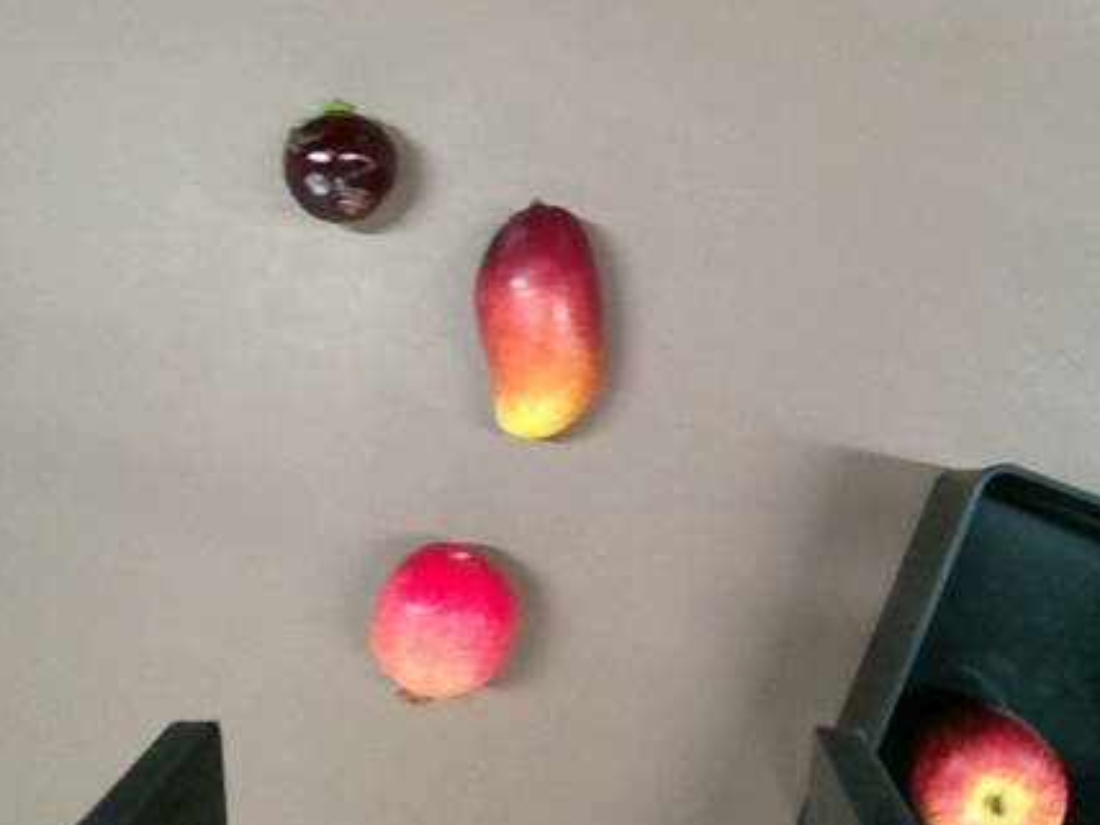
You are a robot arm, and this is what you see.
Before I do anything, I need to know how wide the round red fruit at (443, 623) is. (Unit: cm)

7.1cm

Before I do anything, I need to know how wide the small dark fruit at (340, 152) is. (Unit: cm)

6.0cm

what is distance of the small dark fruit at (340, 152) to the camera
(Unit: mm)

522mm

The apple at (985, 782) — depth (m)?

0.465m

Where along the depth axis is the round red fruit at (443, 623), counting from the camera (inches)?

19.7in

